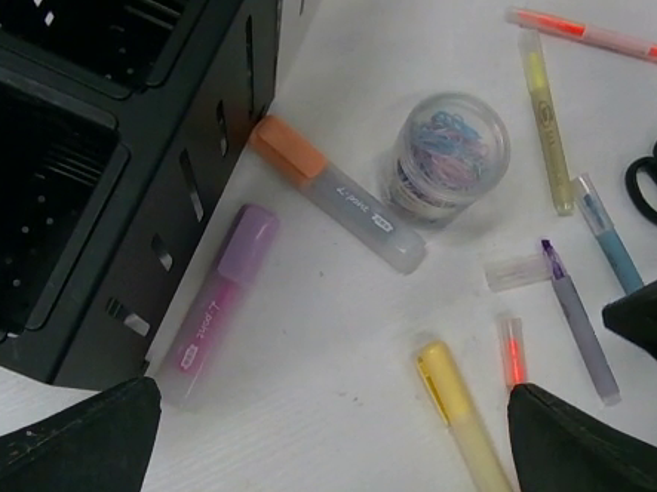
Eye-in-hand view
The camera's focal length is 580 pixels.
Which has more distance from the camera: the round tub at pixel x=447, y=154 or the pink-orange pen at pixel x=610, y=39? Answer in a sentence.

Looking at the pink-orange pen at pixel x=610, y=39 and the round tub at pixel x=447, y=154, the one further back is the pink-orange pen.

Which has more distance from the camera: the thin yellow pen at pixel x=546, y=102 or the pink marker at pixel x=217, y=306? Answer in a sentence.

Looking at the pink marker at pixel x=217, y=306 and the thin yellow pen at pixel x=546, y=102, the one further back is the thin yellow pen.

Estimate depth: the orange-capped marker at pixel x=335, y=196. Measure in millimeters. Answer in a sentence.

Seen from the camera, the orange-capped marker at pixel x=335, y=196 lies at a depth of 326 mm.

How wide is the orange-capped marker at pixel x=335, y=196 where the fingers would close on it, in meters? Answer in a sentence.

From the image, the width of the orange-capped marker at pixel x=335, y=196 is estimated at 0.024 m.

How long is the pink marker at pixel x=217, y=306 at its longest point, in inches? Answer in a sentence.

End to end, the pink marker at pixel x=217, y=306 spans about 4.5 in.

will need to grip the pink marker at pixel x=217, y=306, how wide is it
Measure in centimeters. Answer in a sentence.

Edge to edge, the pink marker at pixel x=217, y=306 spans 2.2 cm.

